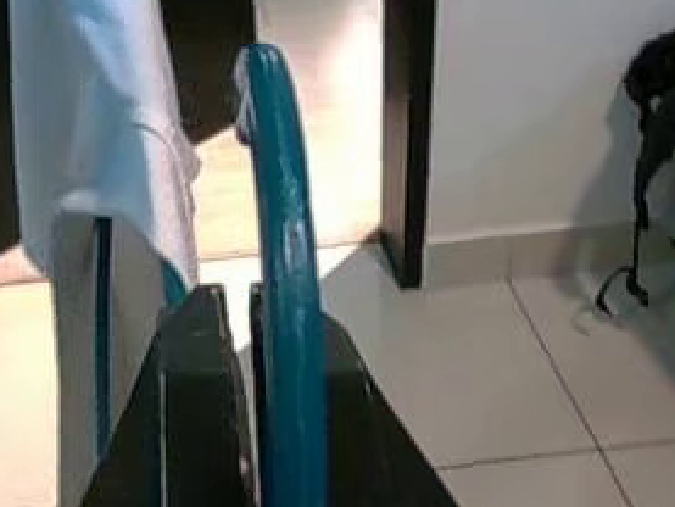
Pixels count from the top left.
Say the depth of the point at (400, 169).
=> It's about 1.35 m away.
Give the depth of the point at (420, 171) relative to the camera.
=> About 1.33 m.
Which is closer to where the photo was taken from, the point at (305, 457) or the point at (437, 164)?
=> That would be the point at (305, 457).
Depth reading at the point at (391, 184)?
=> About 1.40 m from the camera.
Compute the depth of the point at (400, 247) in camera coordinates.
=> About 1.41 m from the camera.
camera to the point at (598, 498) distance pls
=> The point at (598, 498) sits about 1.20 m away.
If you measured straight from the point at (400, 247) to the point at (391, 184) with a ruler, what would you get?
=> That's roughly 0.09 m.
